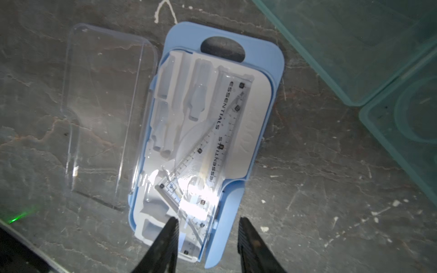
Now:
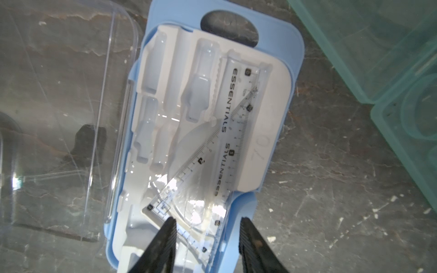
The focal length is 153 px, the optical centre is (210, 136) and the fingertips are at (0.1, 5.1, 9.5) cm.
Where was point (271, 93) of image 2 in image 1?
[253, 98]
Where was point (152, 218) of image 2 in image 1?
[163, 194]
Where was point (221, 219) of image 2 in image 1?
[215, 201]
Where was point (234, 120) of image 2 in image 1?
[225, 120]
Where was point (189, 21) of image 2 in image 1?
[191, 46]
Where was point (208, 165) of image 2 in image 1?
[205, 154]
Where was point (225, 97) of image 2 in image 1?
[218, 101]
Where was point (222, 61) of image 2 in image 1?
[214, 74]
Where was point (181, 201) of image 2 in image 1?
[184, 183]
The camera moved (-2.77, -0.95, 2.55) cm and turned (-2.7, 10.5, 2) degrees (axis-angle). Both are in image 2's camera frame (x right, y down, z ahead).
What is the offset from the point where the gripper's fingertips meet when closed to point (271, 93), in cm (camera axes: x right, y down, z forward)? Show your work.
Match in image 1: (253, 98)
Lens distortion: small
Without the rotation = (253, 98) rotated by (2.7, -10.5, -2) degrees = (223, 91)
Shift in x = 223 - 271 = -48 px
Pixels from centre = 223 - 210 = 13 px
Depth = (focal length * move right - pixels from centre * move ahead) / shift = (153 * (-2.77) - 13 * 2.55) / (-48) = (-423.81 - 33.15) / (-48) = -456.96 / (-48) = 9.5 cm
Right of the camera: about 3.8 cm
Down from the camera: about -2.5 cm
From the fingertips = (right, down, depth) - fingertips = (3.8, -2.5, 9.5) - (0.1, 5.1, 9.5) = (3.7, -7.6, 0.0) cm
Is that point where the fingertips would close? no
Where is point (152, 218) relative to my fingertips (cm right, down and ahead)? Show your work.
Match in image 1: (163, 194)
Lens distortion: small
Without the rotation = (163, 194) rotated by (2.7, -10.5, -2) degrees = (133, 192)
Shift in y = 192 - 218 = -26 px
Pixels from centre = 192 - 136 = 56 px
Depth = (focal length * move down - pixels from centre * move ahead) / shift = (153 * (-0.95) - 56 * 2.55) / (-26) = (-145.35 - 142.8) / (-26) = -288.15 / (-26) = 11.1 cm
Right of the camera: about -4.2 cm
Down from the camera: about 5.5 cm
From the fingertips = (right, down, depth) - fingertips = (-4.2, 5.5, 11.1) - (0.1, 5.1, 9.5) = (-4.3, 0.4, 1.6) cm
Is that point where the fingertips would close? maybe
